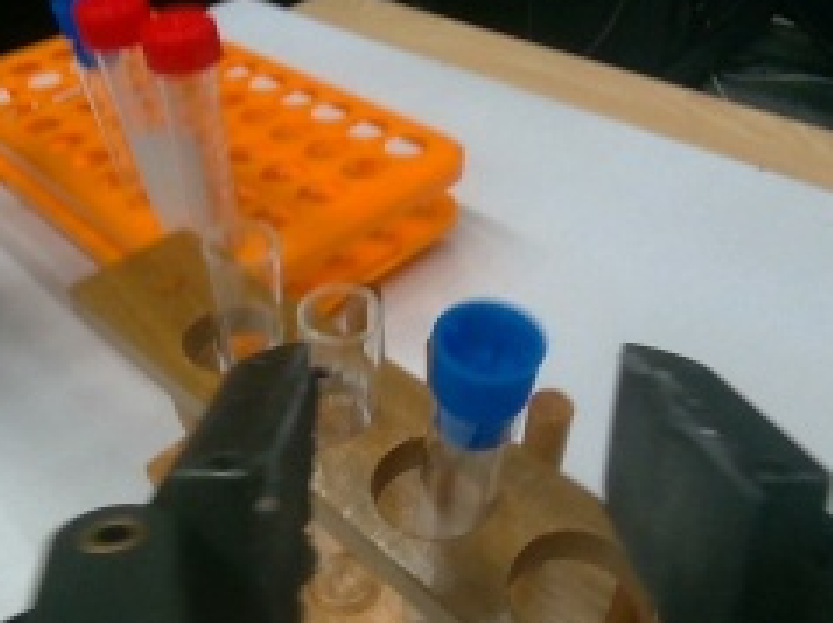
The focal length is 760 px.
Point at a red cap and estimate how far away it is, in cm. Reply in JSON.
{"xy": [180, 36], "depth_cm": 19.8}
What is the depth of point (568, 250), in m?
0.32
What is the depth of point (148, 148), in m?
0.24
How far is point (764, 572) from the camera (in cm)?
6.9
